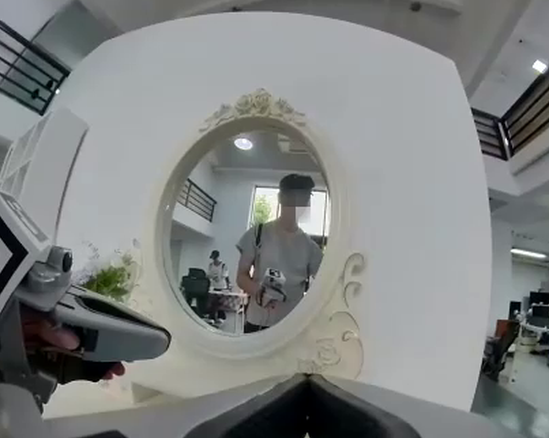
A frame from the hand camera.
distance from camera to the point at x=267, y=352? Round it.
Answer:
approx. 38 centimetres
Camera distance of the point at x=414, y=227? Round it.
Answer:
approx. 42 centimetres
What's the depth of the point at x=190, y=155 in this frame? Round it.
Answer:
approx. 60 centimetres
